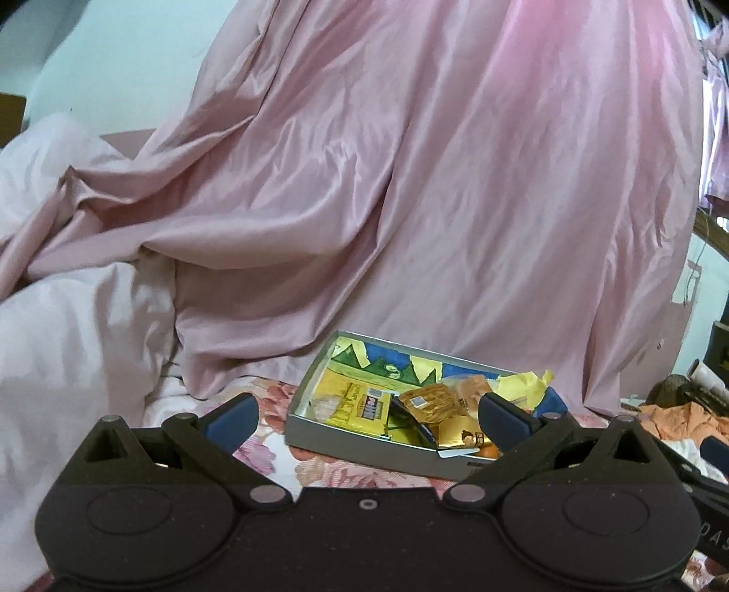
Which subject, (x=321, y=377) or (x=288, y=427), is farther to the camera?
(x=321, y=377)

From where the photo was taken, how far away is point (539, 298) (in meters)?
0.555

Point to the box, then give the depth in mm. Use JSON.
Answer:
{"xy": [364, 448], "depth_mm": 288}

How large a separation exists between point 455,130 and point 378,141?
156 mm

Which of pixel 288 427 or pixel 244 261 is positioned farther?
pixel 244 261

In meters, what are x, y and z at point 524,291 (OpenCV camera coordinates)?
(0.266, -0.038, 0.536)

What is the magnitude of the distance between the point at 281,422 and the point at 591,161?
24.09 inches

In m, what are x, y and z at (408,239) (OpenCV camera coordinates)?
(0.068, -0.125, 0.562)

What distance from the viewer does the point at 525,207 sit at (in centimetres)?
50.0

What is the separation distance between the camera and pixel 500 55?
0.489m

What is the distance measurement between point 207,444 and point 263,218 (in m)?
0.296

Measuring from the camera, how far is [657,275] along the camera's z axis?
52.8 centimetres

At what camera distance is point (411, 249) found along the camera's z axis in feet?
1.845

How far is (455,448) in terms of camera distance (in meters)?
0.280

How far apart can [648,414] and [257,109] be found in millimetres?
1075

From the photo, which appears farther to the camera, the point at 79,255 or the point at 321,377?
the point at 321,377

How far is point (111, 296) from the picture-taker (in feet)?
0.782

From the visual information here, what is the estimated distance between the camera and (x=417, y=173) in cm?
42.8
